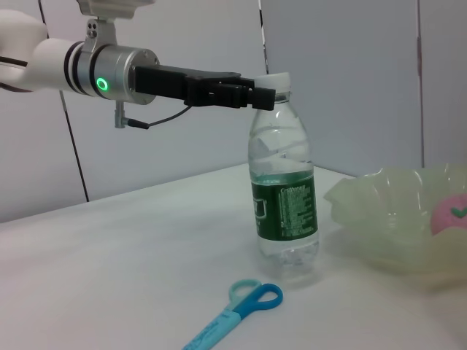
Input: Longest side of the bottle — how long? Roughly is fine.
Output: 0.20 m.
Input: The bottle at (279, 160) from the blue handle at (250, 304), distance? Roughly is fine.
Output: 0.13 m.
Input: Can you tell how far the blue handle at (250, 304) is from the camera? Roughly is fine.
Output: 0.39 m.
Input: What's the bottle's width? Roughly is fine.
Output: 0.06 m.
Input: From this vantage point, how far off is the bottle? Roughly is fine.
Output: 0.40 m.
